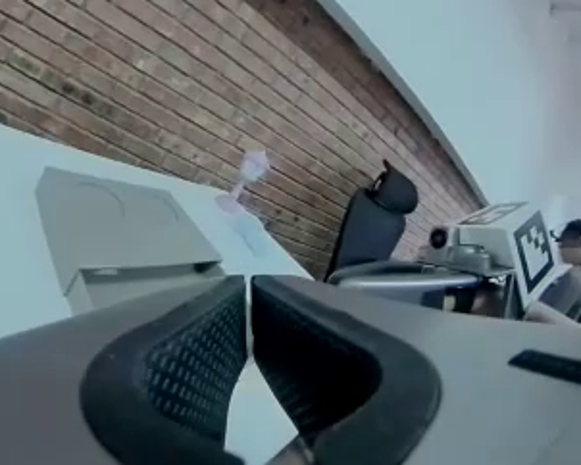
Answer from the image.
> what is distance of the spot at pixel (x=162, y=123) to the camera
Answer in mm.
749 mm
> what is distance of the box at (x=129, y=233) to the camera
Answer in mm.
346 mm
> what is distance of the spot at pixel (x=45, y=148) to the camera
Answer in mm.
390 mm
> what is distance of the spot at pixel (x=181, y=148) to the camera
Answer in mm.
826 mm
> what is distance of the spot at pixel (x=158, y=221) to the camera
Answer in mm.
414 mm
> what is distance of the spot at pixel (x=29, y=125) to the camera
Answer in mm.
564 mm
